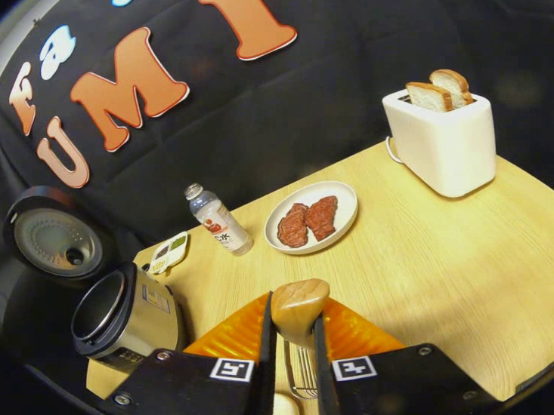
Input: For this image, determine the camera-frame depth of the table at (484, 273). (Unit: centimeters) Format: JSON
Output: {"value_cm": 19}
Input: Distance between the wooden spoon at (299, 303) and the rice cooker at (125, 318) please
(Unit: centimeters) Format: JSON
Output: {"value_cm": 32}
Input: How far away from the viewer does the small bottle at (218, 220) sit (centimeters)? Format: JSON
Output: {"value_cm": 46}
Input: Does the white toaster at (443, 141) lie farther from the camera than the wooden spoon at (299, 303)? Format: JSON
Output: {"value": true}
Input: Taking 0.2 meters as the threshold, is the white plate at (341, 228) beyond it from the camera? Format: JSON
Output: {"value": true}
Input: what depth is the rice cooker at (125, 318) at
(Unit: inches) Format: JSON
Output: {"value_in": 11}
